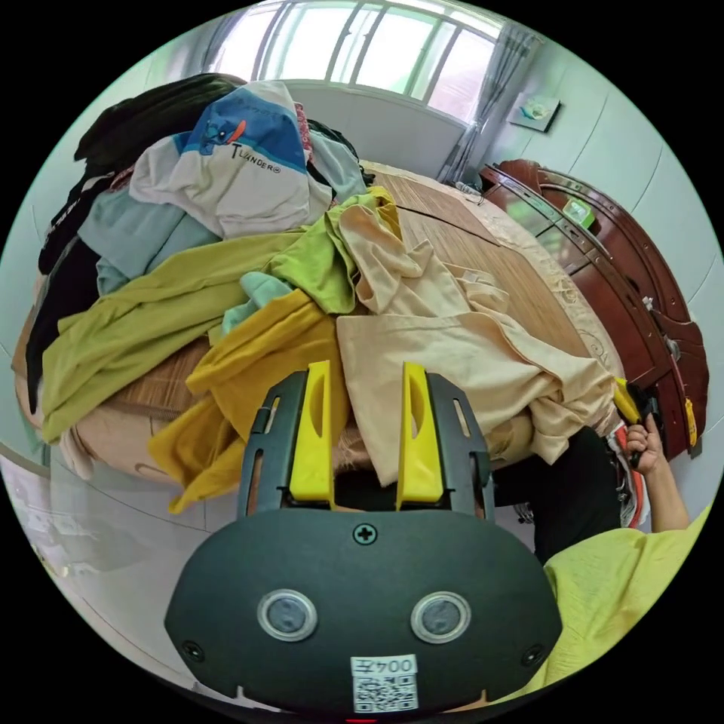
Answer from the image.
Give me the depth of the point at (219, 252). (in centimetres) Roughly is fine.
30 cm
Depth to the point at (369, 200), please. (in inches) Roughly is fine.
16 in
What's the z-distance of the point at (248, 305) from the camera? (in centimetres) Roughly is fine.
25 cm
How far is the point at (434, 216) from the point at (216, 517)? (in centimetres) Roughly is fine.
179 cm
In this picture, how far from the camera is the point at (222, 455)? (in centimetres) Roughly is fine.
20 cm
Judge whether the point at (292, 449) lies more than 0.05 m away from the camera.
yes
